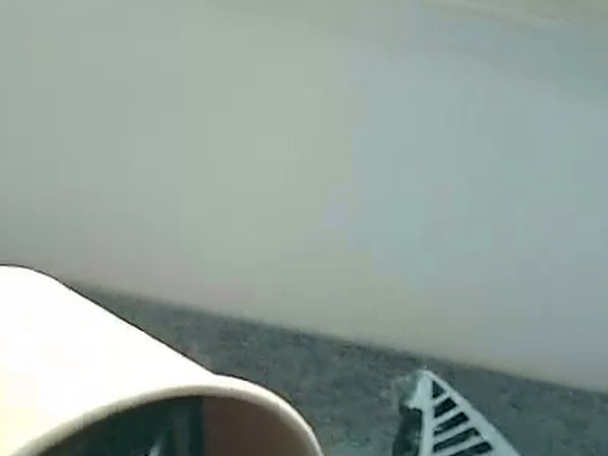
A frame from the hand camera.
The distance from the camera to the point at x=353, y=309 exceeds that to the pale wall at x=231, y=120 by 3 inches.
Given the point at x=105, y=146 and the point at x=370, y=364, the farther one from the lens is the point at x=370, y=364.
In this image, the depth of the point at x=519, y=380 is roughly 19 inches.
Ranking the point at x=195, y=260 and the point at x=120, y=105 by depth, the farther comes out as the point at x=195, y=260.
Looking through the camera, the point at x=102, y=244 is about 18 inches away.
